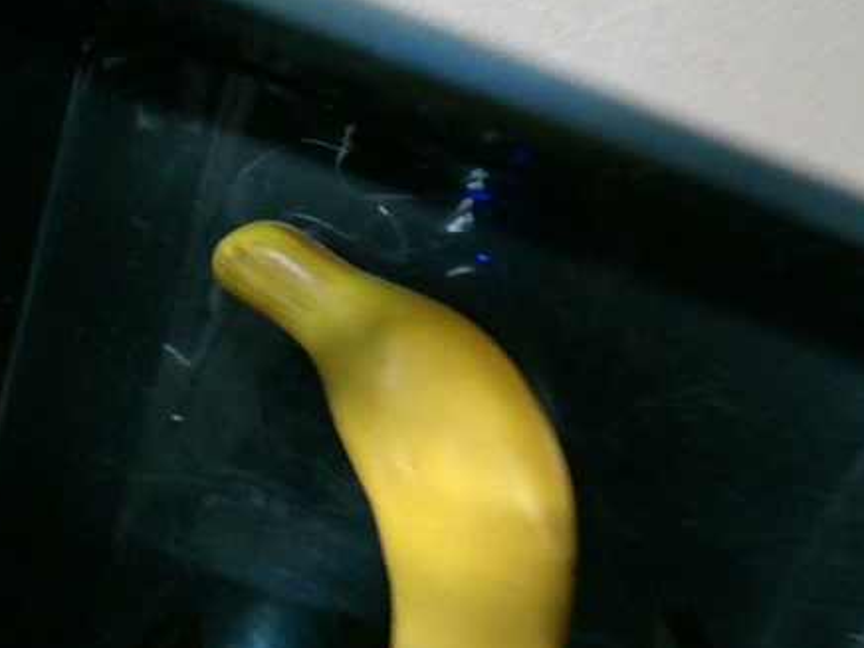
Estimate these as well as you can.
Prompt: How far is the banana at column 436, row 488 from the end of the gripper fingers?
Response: I estimate 47 millimeters.

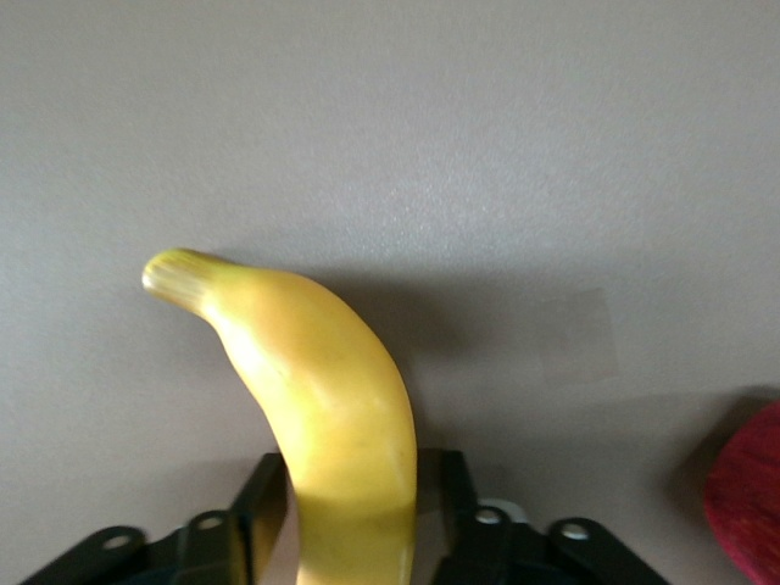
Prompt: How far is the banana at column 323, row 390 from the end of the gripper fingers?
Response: I estimate 54 millimeters.

